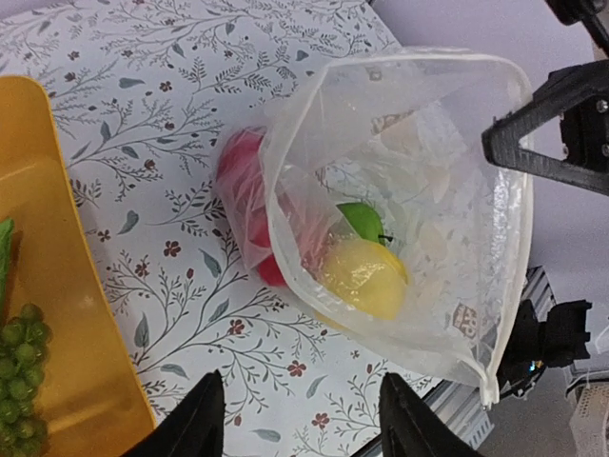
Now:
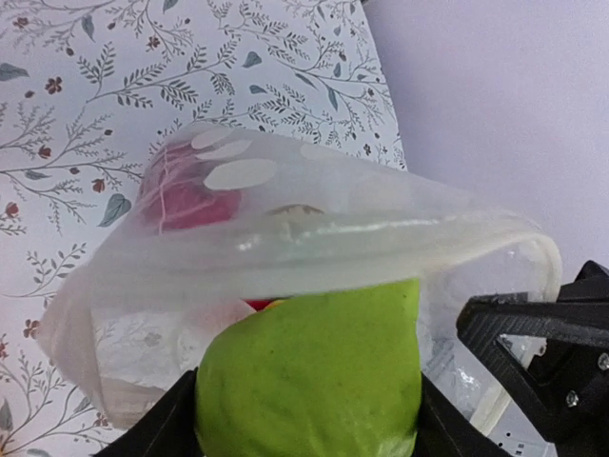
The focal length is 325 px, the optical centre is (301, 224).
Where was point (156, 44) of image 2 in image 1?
[230, 54]
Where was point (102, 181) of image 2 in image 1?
[216, 139]
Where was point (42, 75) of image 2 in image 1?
[154, 81]
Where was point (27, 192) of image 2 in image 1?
[160, 152]
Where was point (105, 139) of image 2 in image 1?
[212, 114]
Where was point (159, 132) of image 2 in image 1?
[250, 106]
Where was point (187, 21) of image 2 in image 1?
[247, 38]
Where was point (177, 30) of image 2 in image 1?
[242, 44]
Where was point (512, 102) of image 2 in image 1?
[511, 33]
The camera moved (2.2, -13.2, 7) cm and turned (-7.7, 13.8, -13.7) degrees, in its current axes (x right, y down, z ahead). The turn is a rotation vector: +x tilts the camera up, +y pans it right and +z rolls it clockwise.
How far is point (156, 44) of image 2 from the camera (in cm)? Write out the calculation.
Match in image 1: (230, 54)
Lens distortion: too large to triangulate
Estimated depth ≈ 26.6 cm
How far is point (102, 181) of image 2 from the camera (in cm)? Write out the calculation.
Match in image 1: (216, 139)
Lens distortion: too large to triangulate
Estimated depth ≈ 23.2 cm
